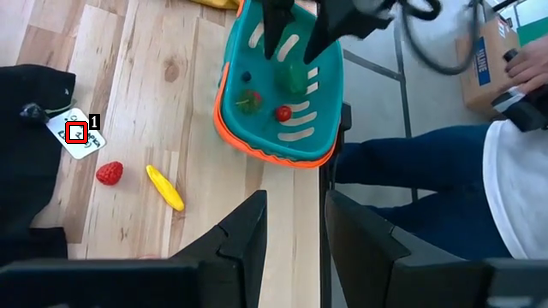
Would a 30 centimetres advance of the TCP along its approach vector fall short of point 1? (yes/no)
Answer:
No.
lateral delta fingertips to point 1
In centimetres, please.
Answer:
23.0 centimetres left.
